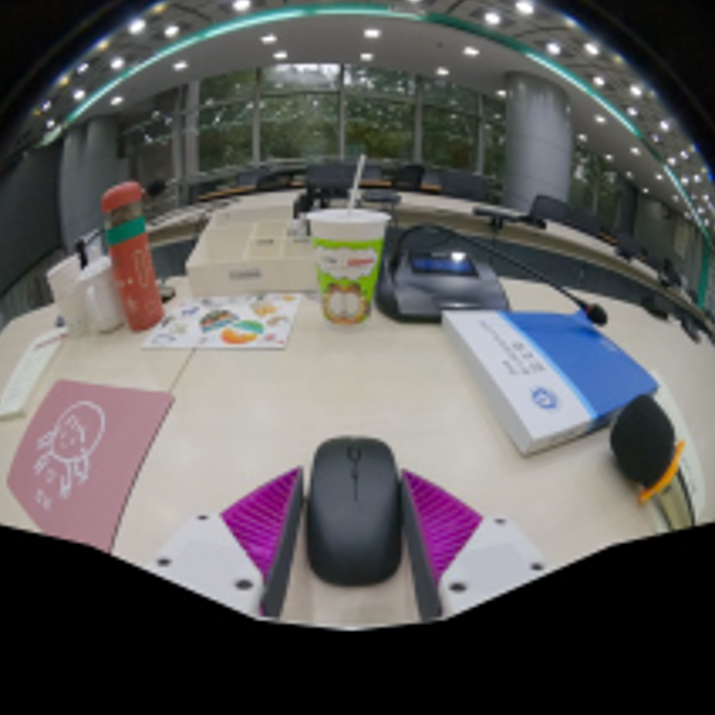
Looking through the camera, pixel (177,409) is about 241 millimetres away.
The estimated distance from pixel (507,463) to pixel (386,537) is 133 millimetres.
Of pixel (548,510) and pixel (116,315), the one in front from the camera's view is pixel (548,510).
Along the camera's viewing axis, pixel (507,463) is 208 millimetres out.
The camera is separated from pixel (386,537) by 130 millimetres.
Of pixel (315,544) and pixel (288,254), the shallower in depth is pixel (315,544).
